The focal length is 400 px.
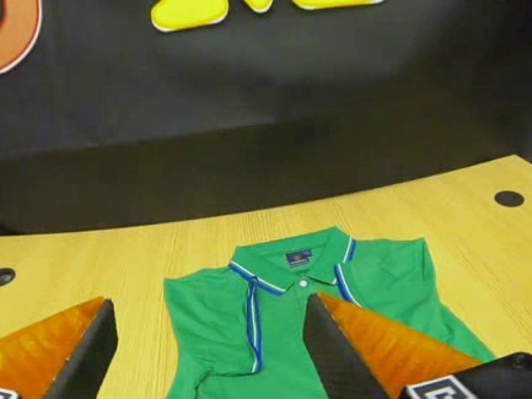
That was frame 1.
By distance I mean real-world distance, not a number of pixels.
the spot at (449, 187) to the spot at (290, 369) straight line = 42 centimeters
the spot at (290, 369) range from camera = 34 centimeters
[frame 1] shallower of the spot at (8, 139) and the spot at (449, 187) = the spot at (8, 139)
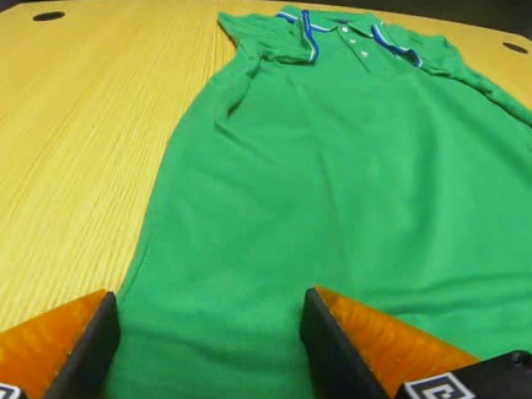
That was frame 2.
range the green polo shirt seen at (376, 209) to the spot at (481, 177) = 10 centimeters
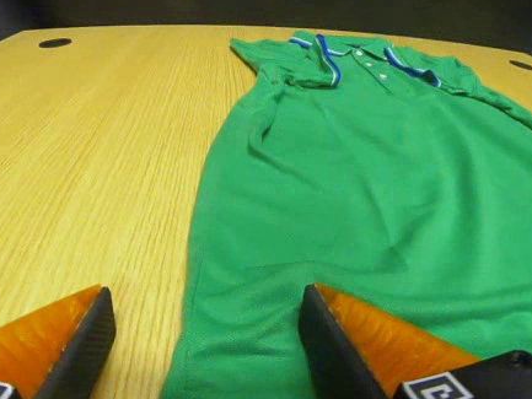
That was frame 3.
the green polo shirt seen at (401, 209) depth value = 23 centimeters
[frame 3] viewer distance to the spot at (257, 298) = 17 centimeters
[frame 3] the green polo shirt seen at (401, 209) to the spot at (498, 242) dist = 7 centimeters
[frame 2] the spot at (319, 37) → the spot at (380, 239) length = 33 centimeters
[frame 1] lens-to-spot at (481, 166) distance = 64 centimeters
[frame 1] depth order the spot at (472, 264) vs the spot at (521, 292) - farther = the spot at (472, 264)
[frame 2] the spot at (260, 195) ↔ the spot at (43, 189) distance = 13 centimeters
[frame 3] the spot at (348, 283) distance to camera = 18 centimeters
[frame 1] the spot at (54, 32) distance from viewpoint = 45 centimeters
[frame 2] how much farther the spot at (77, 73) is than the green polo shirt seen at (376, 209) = 10 centimeters
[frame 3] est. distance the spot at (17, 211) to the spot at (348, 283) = 19 centimeters
